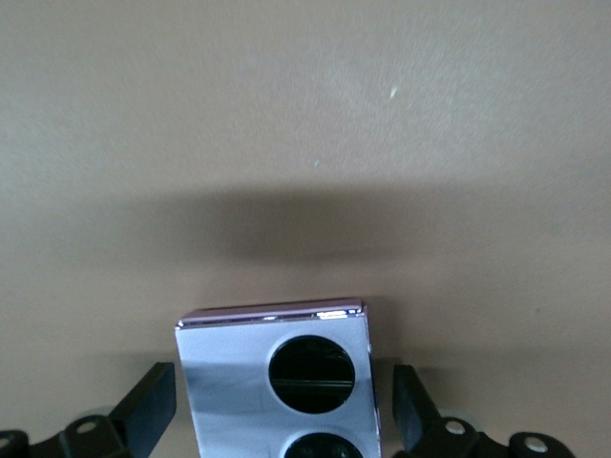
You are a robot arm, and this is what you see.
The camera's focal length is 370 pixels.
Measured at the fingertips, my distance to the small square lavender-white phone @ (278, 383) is 3.2 cm.
